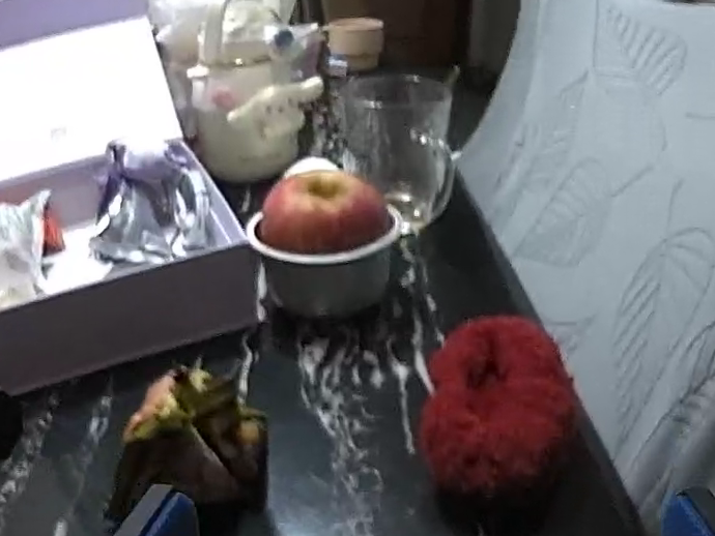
Query: The scrunchie is the destination. Which way should the white teapot be pushed: left or right?
Result: right
Query: Hey, the place where the scrunchie at x=496, y=421 is: how would the pouch at x=194, y=436 have to move to get there, in the camera's left/right, up/down and forward/back? (in inches)
Result: right 4.9, up 0.1, forward 1.2
Query: Thinking about the white teapot, would the pouch need to go farther away from the camera or closer to the camera to end up in the same spot?
Result: farther
Query: Based on the image, is the scrunchie less than 4 inches across? (yes/no)
Result: yes
Query: To put the white teapot at the pouch, which way in the frame must it move? Answer with up or down.
Result: down
